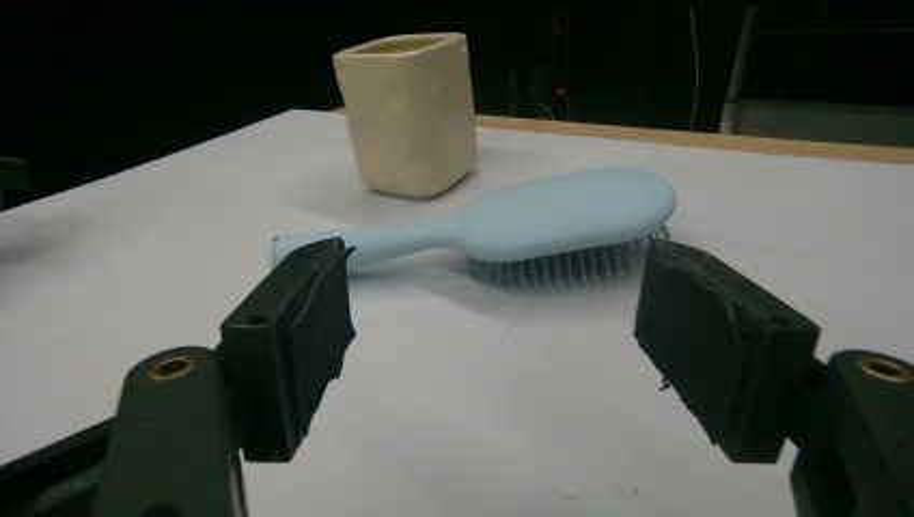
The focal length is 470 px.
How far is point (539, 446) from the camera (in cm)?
17.1
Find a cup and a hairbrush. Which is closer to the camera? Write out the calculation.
Cup: pixel (406, 115), depth ≈ 31.9 cm
Hairbrush: pixel (507, 231), depth ≈ 23.3 cm
Comparison: 23.3 < 31.9
Answer: hairbrush
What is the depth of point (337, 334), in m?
0.092
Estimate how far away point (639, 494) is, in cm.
15.2
